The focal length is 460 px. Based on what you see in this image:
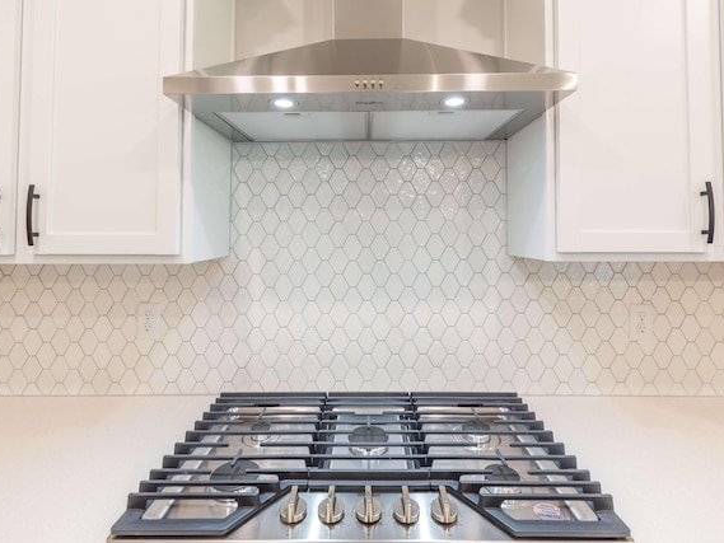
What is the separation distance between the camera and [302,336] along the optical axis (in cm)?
152

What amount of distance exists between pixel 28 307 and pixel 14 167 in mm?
555

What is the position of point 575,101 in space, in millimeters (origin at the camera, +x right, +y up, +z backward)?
(528, 421, -1137)

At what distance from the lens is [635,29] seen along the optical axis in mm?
1143

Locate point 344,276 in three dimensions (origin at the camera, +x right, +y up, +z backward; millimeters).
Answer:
(-57, -17, -1513)

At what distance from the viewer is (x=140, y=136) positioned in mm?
1149

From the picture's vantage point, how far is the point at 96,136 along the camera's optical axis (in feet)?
3.79

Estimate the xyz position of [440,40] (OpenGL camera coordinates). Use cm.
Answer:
(25, 73, -147)

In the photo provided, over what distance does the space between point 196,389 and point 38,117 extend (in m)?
0.89

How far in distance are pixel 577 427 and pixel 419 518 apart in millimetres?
681

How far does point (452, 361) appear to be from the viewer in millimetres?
1505

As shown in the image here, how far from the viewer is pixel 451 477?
900 millimetres

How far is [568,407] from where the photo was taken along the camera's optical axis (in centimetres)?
141

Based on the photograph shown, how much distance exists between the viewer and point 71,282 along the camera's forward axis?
4.97ft

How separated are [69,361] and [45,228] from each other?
0.57m

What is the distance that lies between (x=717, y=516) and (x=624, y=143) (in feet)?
2.71

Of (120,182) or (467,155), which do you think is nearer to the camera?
(120,182)

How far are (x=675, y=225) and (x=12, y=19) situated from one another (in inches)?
68.0

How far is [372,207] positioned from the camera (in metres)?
1.51

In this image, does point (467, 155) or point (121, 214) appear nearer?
point (121, 214)

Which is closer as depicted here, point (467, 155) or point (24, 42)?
point (24, 42)
